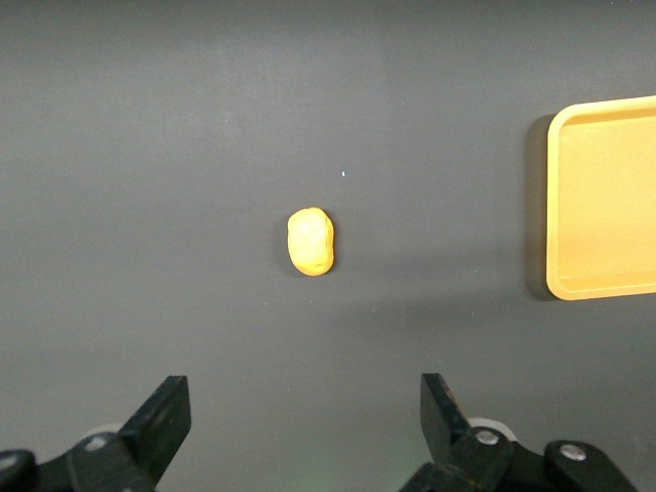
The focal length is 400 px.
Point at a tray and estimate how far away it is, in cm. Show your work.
Position in the image: (602, 142)
Edge pixels: (601, 103), (601, 296)
Size in pixels = 296 - 103 = 193 px
Actual size ≈ 25.9 cm
Depth = focal length * actual size / size in pixels = 400 * 25.9 / 193 = 53.7 cm
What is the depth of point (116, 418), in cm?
63.3
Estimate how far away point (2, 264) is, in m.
0.58
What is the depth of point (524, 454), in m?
0.10
